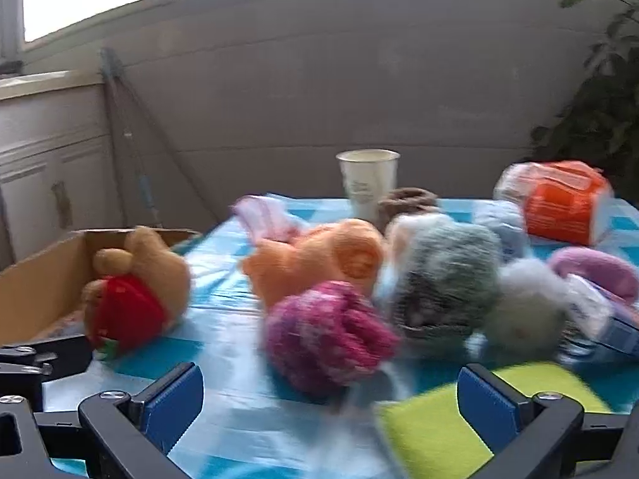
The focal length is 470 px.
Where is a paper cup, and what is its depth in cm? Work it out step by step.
Position in the image: (370, 171)
Endpoints: (344, 186), (395, 186)
Apparent size = 395 - 344 = 51 px
True size ≈ 7.7 cm
Depth = focal length · true size / apparent size = 470 · 7.7 / 51 = 71.0 cm
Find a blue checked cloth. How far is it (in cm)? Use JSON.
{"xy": [261, 440], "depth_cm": 29.0}
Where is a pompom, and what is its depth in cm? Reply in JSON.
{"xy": [524, 325], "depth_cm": 36.0}
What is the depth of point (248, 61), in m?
1.287
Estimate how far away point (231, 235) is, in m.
0.665
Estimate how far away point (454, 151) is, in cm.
122.0
